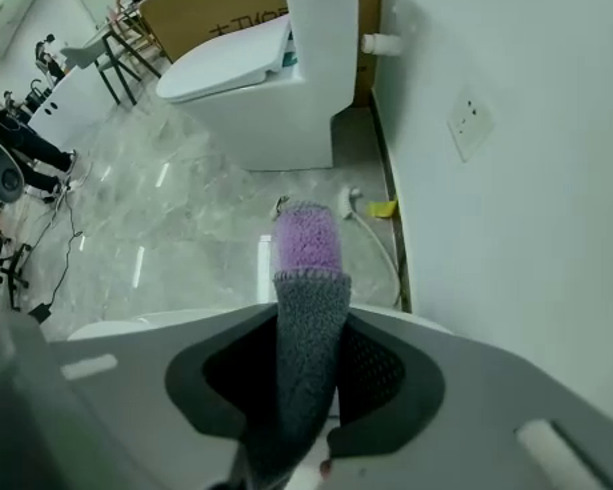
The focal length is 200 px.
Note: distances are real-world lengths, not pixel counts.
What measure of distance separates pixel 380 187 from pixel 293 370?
704 millimetres

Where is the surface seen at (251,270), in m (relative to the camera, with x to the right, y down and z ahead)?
(-0.187, 0.091, 0.679)

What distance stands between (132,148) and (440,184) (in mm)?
1617

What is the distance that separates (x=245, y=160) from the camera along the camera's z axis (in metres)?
0.682

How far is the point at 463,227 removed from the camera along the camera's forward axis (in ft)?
0.863

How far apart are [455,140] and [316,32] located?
0.307 m

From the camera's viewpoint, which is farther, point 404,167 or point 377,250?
point 377,250

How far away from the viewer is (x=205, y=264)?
0.708 m

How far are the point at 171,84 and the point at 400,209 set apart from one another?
2.483ft

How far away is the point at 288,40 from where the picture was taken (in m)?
0.355

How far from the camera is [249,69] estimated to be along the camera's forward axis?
1.048 feet

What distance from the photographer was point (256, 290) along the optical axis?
66.2cm

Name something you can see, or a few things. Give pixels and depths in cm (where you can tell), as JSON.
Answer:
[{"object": "wall socket", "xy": [467, 121], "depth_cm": 20.1}, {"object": "knitted cloth", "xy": [308, 316], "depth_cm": 8.5}, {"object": "cardboard box", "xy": [219, 1]}]

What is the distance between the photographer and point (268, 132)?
0.515m

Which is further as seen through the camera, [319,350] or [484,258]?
[484,258]

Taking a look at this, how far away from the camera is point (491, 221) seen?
0.198 metres

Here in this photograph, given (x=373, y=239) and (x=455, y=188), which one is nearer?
(x=455, y=188)

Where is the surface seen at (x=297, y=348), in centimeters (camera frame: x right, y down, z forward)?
(-0.4, 4.6, 8.7)
